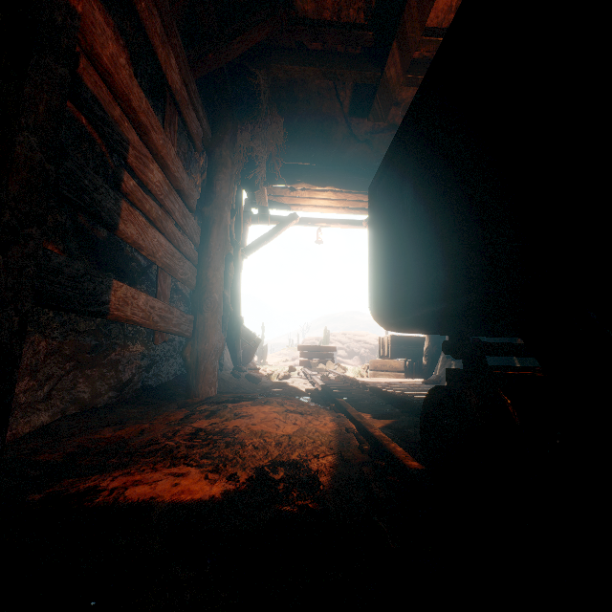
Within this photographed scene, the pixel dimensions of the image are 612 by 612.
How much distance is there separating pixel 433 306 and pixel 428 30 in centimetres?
419

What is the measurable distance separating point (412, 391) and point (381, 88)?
14.8ft

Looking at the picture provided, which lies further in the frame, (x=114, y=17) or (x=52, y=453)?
(x=114, y=17)

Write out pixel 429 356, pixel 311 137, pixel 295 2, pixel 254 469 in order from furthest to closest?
pixel 429 356 → pixel 311 137 → pixel 295 2 → pixel 254 469

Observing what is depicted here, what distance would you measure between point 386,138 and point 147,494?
581cm

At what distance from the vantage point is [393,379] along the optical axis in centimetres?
718

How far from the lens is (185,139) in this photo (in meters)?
3.88

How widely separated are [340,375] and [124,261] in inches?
198

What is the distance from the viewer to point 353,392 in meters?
4.45

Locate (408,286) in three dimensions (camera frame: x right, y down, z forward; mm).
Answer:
(368, -70, 1096)

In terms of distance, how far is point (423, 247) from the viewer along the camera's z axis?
97cm

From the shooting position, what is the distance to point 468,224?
727mm

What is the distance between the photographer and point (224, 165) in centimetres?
370

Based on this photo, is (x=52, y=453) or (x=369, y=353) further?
(x=369, y=353)

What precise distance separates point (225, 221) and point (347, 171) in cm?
356

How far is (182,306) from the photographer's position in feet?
15.0

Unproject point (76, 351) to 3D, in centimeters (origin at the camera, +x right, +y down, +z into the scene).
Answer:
(-206, 41, 276)

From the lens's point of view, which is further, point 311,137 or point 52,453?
point 311,137

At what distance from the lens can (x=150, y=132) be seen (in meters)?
2.23

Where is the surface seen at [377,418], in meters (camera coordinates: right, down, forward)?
(0.67, 1.05, 2.87)

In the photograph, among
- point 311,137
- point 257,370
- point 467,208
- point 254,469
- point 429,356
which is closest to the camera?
point 467,208

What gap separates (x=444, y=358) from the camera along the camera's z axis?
21.4 feet

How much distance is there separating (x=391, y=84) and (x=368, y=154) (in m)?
1.86
